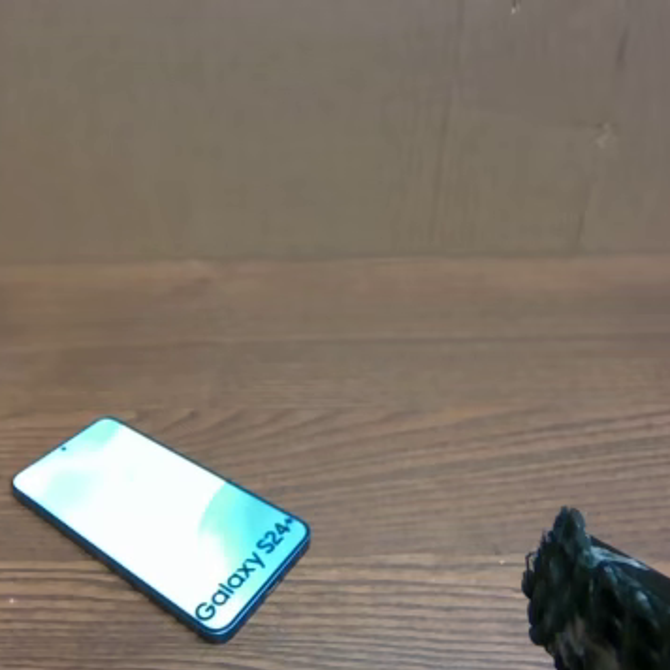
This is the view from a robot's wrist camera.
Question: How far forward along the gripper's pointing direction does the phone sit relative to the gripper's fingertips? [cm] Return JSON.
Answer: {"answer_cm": 15.6}

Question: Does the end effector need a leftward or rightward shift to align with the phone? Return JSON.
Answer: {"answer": "left"}

